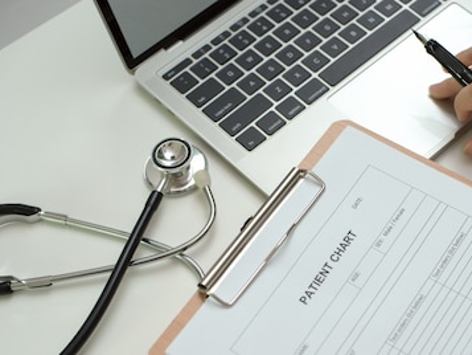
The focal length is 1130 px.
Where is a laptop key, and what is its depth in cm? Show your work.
Location: (368, 47)
Edge pixels: (324, 80), (413, 13)
Apparent span = √((413 − 324)² + (80 − 13)²) = 111 px
Real span ≈ 7.9 cm
Distance = focal length × real span ÷ apparent span = 1130 × 7.9 ÷ 111 = 80.4 cm
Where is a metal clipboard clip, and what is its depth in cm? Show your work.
Location: (254, 241)
Edge pixels: (213, 297), (311, 171)
Apparent span = √((311 − 213)² + (297 − 171)²) = 160 px
Real span ≈ 9.7 cm
Distance = focal length × real span ÷ apparent span = 1130 × 9.7 ÷ 160 = 68.5 cm
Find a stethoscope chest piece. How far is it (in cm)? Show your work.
Location: (173, 166)
Edge pixels: (147, 182), (202, 152)
Apparent span = √((202 − 147)² + (182 − 152)²) = 63 px
Real span ≈ 4.2 cm
Distance = focal length × real span ÷ apparent span = 1130 × 4.2 ÷ 63 = 75.3 cm
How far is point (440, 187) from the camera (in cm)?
71.9
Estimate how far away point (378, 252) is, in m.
0.69
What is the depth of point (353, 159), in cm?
73.2
